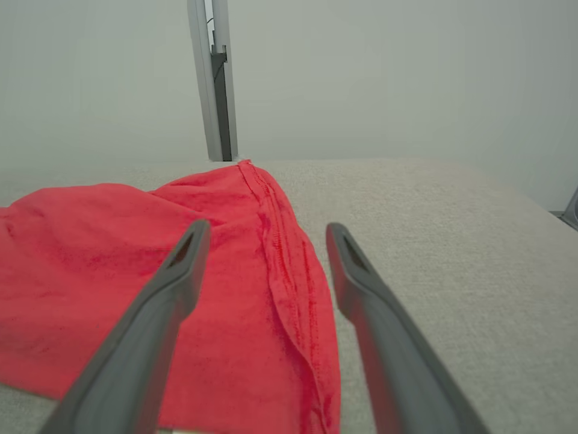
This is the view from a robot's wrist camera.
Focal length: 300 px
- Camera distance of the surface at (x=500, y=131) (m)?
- Depth: 0.790m.
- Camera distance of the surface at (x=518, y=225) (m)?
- Depth: 0.309m.
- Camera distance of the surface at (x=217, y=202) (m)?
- Depth: 0.307m.
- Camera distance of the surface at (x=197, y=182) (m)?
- Depth: 0.348m.
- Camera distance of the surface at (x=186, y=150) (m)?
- Depth: 0.767m.
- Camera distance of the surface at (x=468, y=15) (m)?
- Depth: 0.660m.
